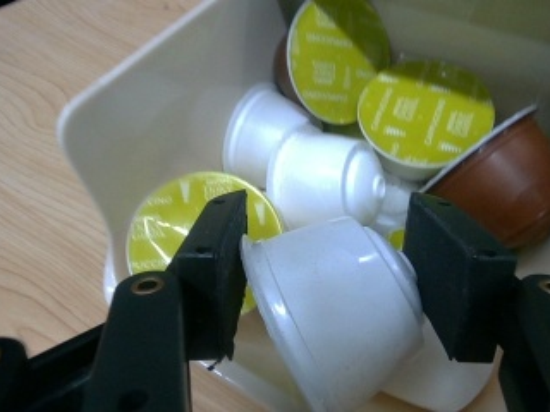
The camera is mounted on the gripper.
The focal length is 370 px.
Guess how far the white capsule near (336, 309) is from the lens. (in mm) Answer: 78 millimetres
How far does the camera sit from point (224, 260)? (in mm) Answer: 77 millimetres
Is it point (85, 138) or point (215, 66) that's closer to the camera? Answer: point (85, 138)
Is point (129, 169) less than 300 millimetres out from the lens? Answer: yep
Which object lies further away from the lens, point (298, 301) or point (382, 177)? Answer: point (382, 177)
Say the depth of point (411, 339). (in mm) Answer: 83 millimetres
